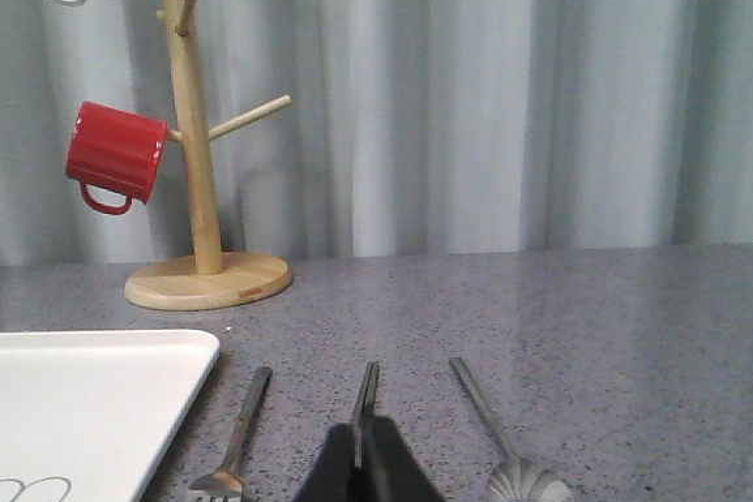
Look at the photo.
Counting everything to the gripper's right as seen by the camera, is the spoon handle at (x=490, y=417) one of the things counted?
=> Yes.
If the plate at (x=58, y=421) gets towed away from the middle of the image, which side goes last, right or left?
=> Right.
